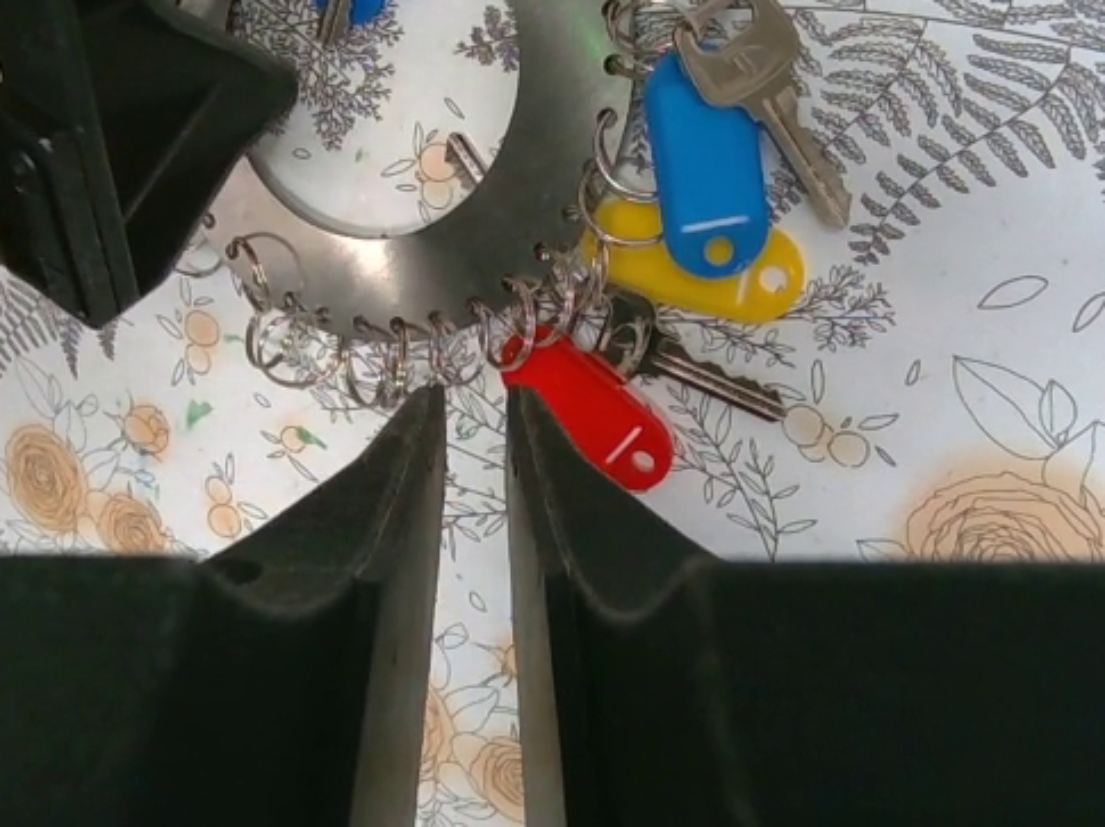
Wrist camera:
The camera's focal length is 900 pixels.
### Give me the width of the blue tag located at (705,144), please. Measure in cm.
2.1 centimetres.

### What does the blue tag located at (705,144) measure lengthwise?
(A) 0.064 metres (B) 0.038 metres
(B) 0.038 metres

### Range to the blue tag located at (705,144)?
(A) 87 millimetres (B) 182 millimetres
(B) 182 millimetres

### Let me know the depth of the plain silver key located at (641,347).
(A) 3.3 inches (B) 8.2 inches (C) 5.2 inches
(B) 8.2 inches

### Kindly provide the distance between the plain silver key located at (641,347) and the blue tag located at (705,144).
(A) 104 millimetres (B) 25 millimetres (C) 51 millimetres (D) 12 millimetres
(C) 51 millimetres

